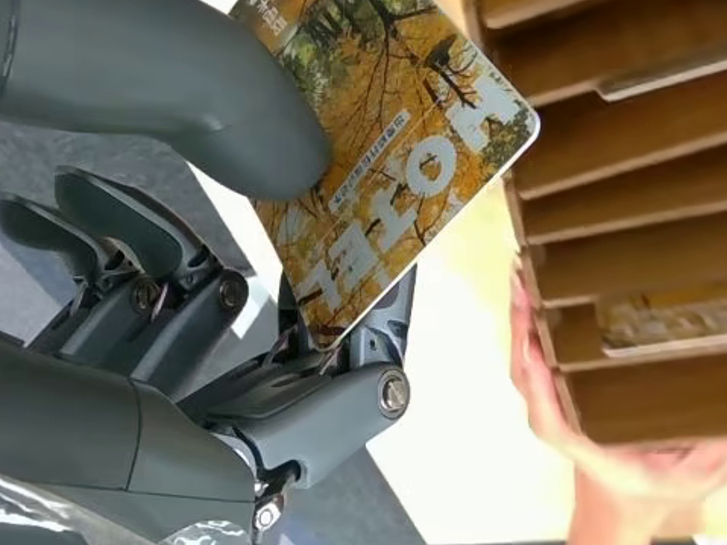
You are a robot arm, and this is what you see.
* **the spot at 632,380 z-depth:** 258 millimetres
* **line length the spot at 632,380 to the spot at 565,237:** 65 millimetres
* **the spot at 421,447 distance from viewpoint:** 533 millimetres
* **the spot at 704,433 to the spot at 618,425 straight line:** 29 millimetres
* **the spot at 518,189 z-depth:** 236 millimetres
* **the spot at 704,433 observed depth:** 240 millimetres
* **measured depth of the spot at 618,425:** 253 millimetres
